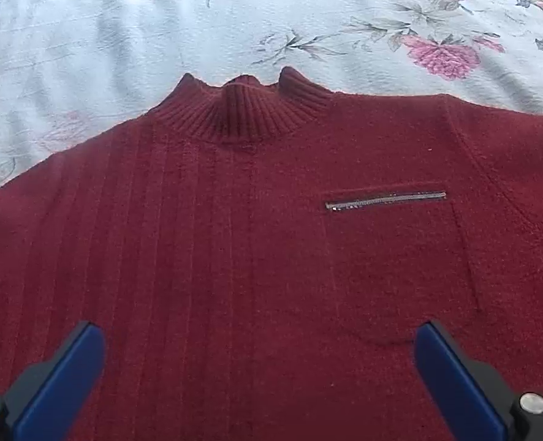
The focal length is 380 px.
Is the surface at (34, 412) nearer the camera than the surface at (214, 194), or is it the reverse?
The surface at (34, 412).
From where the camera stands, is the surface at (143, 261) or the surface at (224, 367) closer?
The surface at (224, 367).
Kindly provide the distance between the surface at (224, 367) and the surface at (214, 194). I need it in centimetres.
12.4 cm.
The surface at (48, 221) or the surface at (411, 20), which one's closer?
The surface at (48, 221).
